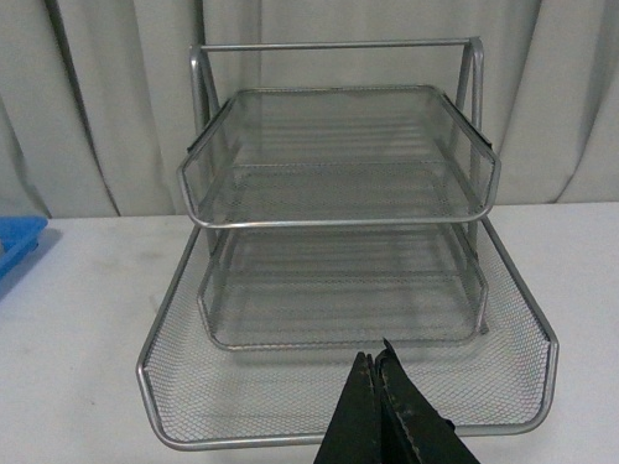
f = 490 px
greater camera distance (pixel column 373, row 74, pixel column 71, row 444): pixel column 373, row 74
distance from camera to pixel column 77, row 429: 405 mm
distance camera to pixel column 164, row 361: 324 mm
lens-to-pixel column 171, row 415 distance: 296 mm
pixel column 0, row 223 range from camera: 695 mm
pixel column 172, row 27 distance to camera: 595 mm
